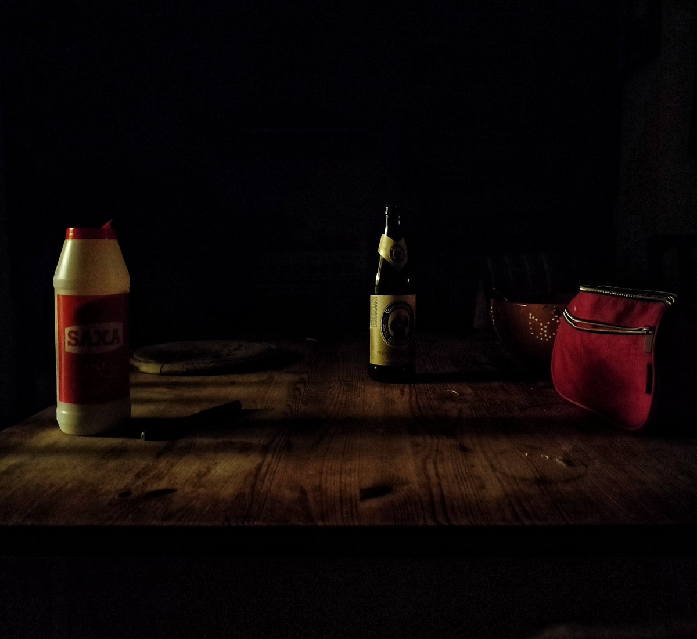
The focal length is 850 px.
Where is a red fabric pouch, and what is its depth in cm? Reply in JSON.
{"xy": [622, 357], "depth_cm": 97.2}
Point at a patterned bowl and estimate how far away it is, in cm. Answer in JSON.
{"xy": [529, 327], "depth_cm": 122.7}
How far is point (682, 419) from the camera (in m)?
0.936
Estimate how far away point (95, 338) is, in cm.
92.3
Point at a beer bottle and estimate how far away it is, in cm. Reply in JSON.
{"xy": [391, 306], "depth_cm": 115.3}
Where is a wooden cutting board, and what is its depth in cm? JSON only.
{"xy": [201, 356], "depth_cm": 137.7}
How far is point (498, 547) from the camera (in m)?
0.744
